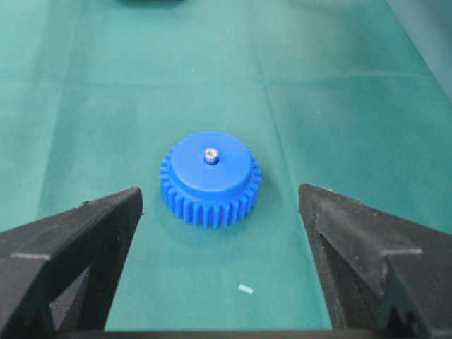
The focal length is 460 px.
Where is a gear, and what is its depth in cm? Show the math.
Location: (210, 178)
Endpoints: (159, 180), (260, 180)
Size in the image = 260 − 159 = 101 px
Real size ≈ 9.0 cm
Distance from the camera = focal length × real size ÷ size in the image = 460 × 9.0 ÷ 101 = 41.0 cm
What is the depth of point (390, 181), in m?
0.459
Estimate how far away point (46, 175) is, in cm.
43.6
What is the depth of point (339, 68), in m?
0.572
